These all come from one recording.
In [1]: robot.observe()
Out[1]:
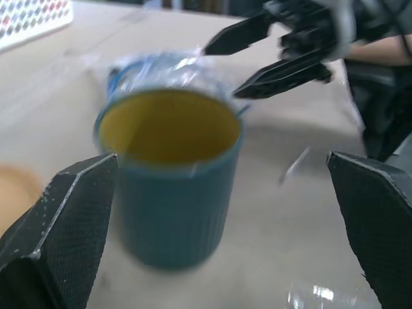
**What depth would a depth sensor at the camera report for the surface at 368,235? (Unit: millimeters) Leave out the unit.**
81

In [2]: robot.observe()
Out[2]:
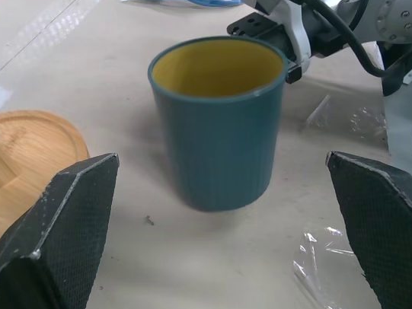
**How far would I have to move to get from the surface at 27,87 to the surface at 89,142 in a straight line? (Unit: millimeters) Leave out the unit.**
103

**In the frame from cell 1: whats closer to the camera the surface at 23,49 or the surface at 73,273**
surface at 73,273

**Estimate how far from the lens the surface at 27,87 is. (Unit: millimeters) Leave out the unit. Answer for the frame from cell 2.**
291

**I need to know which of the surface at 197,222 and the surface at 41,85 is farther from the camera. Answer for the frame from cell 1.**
surface at 41,85

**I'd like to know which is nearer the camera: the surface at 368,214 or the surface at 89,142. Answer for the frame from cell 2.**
surface at 368,214

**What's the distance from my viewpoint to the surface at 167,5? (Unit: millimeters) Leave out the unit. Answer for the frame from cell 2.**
389

